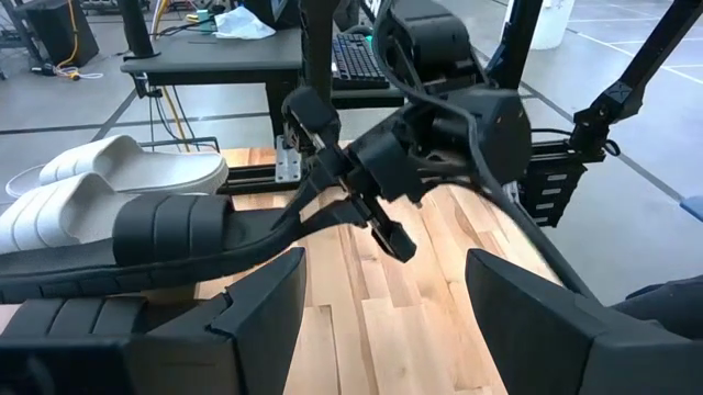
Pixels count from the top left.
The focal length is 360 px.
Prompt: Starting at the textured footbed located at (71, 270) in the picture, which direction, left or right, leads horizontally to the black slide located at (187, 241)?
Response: Right

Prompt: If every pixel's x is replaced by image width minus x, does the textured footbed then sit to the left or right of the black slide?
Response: Right

